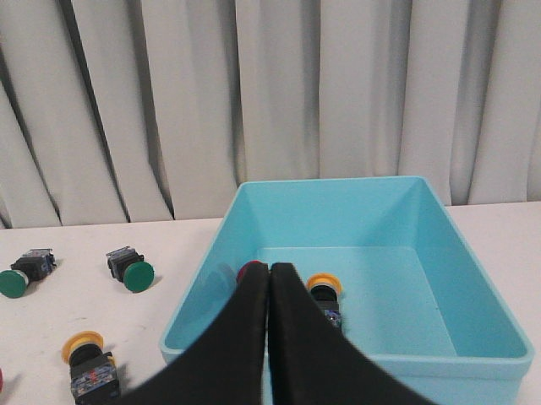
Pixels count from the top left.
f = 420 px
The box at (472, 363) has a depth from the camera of 25.5 cm.
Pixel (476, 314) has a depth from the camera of 35.3 cm.
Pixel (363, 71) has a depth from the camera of 57.4 cm.
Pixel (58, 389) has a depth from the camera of 39.5 cm.
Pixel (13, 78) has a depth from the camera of 63.0 cm.
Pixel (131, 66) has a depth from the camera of 60.1 cm.
